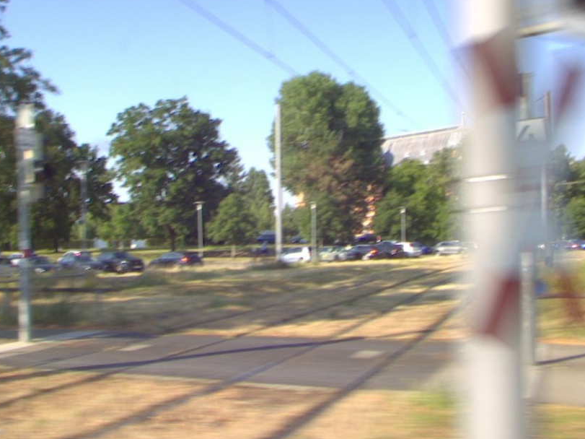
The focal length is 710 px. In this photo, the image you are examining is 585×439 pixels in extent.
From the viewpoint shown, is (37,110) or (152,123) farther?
(152,123)

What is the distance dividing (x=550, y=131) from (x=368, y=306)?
15.4 meters

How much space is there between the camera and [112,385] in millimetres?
8093

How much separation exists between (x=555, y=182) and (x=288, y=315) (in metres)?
13.4

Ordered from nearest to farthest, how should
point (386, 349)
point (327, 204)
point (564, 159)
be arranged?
point (564, 159)
point (386, 349)
point (327, 204)

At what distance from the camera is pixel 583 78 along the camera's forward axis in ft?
11.4

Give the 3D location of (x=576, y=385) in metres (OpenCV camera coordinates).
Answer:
(3.04, 1.73, 7.70)

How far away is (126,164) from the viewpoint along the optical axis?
74286mm

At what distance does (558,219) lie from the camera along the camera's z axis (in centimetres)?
301

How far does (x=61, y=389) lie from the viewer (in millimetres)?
7744

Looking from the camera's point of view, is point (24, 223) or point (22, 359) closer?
point (22, 359)

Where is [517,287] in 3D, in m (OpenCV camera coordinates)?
(0.94, 0.28, 3.02)

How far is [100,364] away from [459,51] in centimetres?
773

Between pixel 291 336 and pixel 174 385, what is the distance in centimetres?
476

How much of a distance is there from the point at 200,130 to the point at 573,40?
7424 centimetres

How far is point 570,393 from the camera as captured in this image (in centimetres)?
721

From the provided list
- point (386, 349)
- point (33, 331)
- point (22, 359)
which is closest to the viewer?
point (22, 359)

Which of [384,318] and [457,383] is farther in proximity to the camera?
[384,318]

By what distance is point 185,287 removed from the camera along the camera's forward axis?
27.3 metres

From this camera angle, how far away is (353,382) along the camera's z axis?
8.25m

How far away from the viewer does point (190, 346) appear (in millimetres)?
11583

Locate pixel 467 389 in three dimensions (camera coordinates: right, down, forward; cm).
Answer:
(184, 174, 754)

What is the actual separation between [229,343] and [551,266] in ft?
29.3
